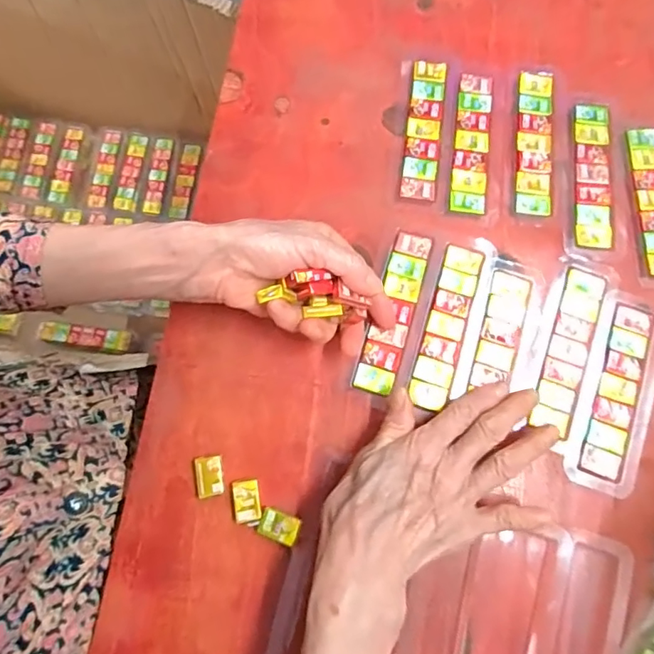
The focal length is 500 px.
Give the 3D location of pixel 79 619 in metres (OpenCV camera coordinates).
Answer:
(-0.156, 0.183, 0.325)

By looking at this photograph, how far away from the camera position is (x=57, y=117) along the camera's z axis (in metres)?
0.753

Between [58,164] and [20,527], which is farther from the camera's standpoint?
[58,164]

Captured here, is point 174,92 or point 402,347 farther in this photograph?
point 174,92

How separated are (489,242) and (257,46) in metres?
0.253

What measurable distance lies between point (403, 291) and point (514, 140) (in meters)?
0.154

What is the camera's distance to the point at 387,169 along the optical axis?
0.380 metres

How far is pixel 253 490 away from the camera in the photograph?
13.03 inches

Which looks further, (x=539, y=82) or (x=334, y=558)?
(x=539, y=82)

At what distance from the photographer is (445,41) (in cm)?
40.6

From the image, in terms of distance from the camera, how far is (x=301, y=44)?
1.333 ft

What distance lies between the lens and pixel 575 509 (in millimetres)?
337

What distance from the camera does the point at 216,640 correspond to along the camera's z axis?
323 millimetres

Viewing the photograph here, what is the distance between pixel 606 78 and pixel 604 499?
0.331m

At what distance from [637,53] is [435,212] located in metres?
0.237

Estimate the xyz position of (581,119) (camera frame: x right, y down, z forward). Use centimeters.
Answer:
(20.2, -16.5, 38.4)

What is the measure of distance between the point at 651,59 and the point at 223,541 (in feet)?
1.658

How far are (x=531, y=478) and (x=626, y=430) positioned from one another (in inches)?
2.86

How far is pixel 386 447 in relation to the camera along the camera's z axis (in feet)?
1.022

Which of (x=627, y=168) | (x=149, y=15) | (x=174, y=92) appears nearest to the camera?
(x=627, y=168)

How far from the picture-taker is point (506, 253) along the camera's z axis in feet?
1.196

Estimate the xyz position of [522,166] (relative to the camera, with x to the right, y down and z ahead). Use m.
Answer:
(0.151, -0.125, 0.377)

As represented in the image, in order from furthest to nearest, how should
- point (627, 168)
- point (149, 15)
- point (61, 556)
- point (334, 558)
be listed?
point (149, 15), point (627, 168), point (61, 556), point (334, 558)
